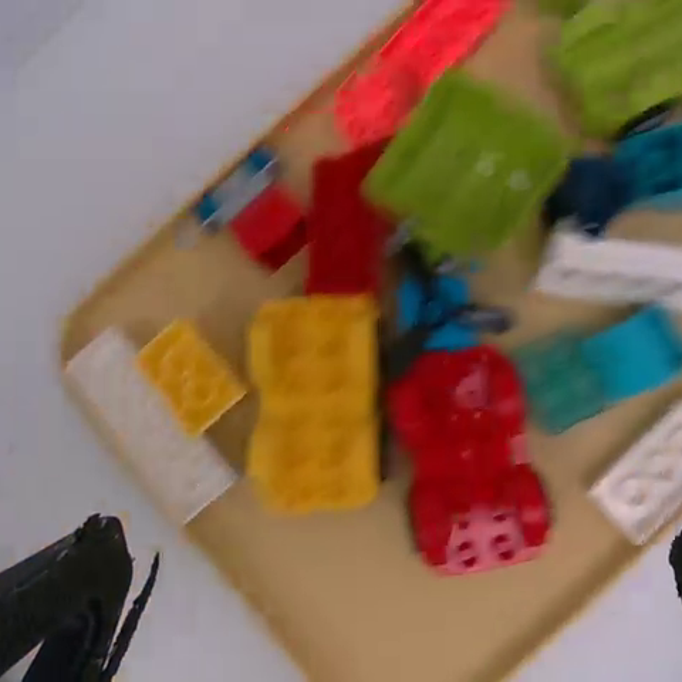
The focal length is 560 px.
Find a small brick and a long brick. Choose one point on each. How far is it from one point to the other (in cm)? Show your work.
Small brick: at (193, 375), depth ≈ 26.2 cm
Long brick: at (154, 434), depth ≈ 26.9 cm
Difference across the image ≈ 3.6 cm
Depth difference = 26.9 - 26.2 = 0.7 cm
Total distance = sqrt(difference across the image^2 + depth difference^2) = sqrt(3.6^2 + 0.7^2) = 3.7 cm
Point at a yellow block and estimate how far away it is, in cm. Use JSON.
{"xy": [313, 405], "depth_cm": 24.5}
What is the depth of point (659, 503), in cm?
24.8
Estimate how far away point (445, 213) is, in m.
0.238
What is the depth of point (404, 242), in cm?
25.8
